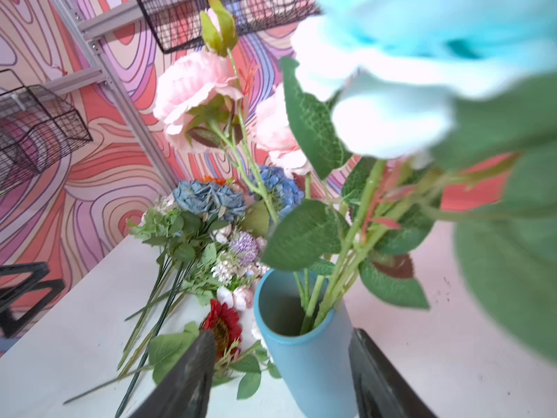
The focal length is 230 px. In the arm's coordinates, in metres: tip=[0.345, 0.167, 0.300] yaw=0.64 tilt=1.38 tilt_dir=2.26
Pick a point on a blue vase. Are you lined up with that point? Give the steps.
Blue vase: at (310, 357)
Going straight down, the gripper lands: below the picture
Error right in the picture ~ 0.000 m
Error up in the picture ~ 0.035 m
Picture right, in the arm's axes = (cos(yaw), sin(yaw)) = (cos(0.64), sin(0.64)) = (0.802, 0.597)
Picture up, in the arm's axes = (-sin(yaw), cos(yaw)) = (-0.597, 0.802)
Move = error right * picture right + error up * picture up = 0.000 * (0.802, 0.597) + 0.035 * (-0.597, 0.802) = (-0.021, 0.028) m
Goal = tip + move = (0.345, 0.167) + (-0.021, 0.028) = (0.324, 0.195) m
Length of the move = sqrt((-0.021)**2 + 0.028**2) = 0.035 m
Lined up (within 0.02 m)? 0.035 >= 0.02, so no
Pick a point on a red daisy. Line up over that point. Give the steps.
Red daisy: at (222, 321)
Going straight down, the gripper lands: below the picture
Error right in the picture ~ -0.150 m
Error up in the picture ~ 0.150 m
Picture right, in the arm's axes = (cos(yaw), sin(yaw)) = (cos(0.64), sin(0.64)) = (0.802, 0.597)
Picture up, in the arm's axes = (-sin(yaw), cos(yaw)) = (-0.597, 0.802)
Move = error right * picture right + error up * picture up = -0.150 * (0.802, 0.597) + 0.150 * (-0.597, 0.802) = (-0.210, 0.031) m
Goal = tip + move = (0.345, 0.167) + (-0.210, 0.031) = (0.135, 0.198) m
Length of the move = sqrt((-0.210)**2 + 0.031**2) = 0.212 m
Lined up already (within 0.02 m)? 0.212 >= 0.02, so no
